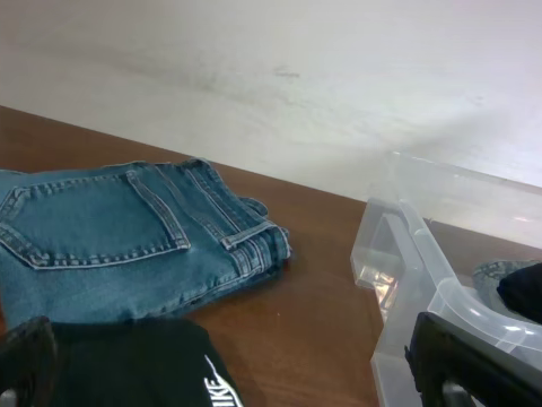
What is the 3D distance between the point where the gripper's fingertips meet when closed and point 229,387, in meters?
0.171

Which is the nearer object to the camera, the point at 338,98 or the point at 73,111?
the point at 338,98

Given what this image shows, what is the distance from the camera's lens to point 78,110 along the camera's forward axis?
62.1cm

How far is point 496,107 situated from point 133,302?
557 mm

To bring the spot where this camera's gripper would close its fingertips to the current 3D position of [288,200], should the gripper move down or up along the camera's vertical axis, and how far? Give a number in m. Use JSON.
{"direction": "up", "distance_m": 0.038}

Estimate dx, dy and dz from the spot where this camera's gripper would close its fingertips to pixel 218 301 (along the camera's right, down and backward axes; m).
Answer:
(-0.041, 0.060, -0.255)

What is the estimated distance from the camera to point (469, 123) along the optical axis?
569 millimetres

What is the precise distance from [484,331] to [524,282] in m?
0.255

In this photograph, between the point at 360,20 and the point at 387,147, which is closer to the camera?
the point at 360,20

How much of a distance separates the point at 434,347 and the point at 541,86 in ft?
1.947

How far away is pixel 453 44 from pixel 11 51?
69.9 cm

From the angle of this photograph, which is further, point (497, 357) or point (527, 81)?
point (527, 81)

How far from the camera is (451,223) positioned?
527 mm

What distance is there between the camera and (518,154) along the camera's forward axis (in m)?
0.581

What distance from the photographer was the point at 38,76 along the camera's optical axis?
0.602m

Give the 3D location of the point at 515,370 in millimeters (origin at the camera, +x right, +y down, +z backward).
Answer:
(43, 30, -69)

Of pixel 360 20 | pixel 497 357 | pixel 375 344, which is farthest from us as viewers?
pixel 360 20

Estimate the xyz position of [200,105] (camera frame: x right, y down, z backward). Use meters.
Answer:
(-0.117, -0.161, -0.597)

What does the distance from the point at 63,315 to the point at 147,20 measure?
475 mm

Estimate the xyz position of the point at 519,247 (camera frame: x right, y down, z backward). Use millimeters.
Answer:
(366, 65, -573)

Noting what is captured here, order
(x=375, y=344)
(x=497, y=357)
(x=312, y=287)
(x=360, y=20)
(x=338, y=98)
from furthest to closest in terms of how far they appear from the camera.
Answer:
(x=338, y=98) > (x=360, y=20) > (x=312, y=287) > (x=375, y=344) > (x=497, y=357)

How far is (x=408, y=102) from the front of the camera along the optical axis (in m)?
0.564

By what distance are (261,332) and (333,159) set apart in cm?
35.7

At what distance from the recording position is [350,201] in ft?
2.058

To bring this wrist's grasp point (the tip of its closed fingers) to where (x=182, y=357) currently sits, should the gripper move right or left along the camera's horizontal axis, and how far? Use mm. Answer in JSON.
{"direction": "left", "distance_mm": 52}

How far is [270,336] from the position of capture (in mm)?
329

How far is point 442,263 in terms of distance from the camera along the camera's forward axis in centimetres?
24.9
